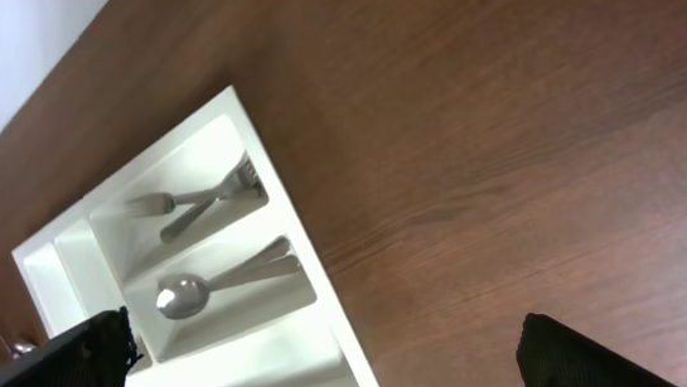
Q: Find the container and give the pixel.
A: (338, 334)
